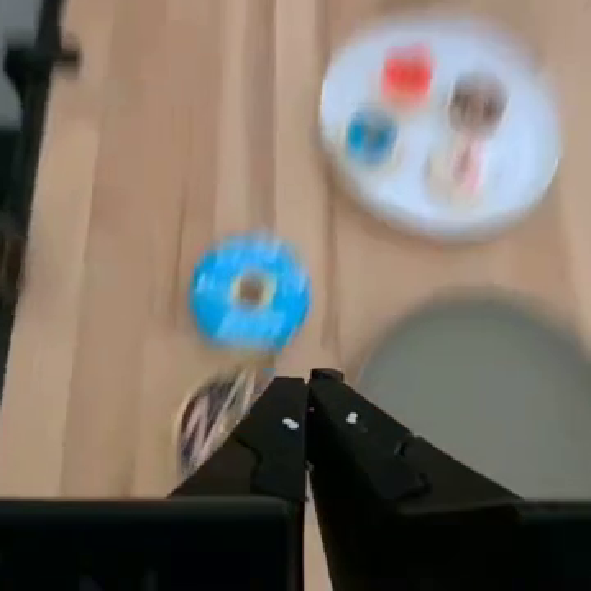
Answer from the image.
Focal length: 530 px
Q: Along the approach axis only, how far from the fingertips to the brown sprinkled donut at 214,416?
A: 192 mm.
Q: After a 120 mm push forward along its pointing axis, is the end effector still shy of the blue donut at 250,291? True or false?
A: True.
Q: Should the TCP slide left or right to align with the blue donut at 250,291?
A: Left.
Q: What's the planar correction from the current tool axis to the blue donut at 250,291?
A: 12 mm to the left; 69 mm down.
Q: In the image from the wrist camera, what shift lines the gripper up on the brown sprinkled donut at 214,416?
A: 35 mm to the left; 132 mm down.
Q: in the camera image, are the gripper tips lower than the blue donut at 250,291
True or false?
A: True.
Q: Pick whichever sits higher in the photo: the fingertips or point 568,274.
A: Point 568,274.
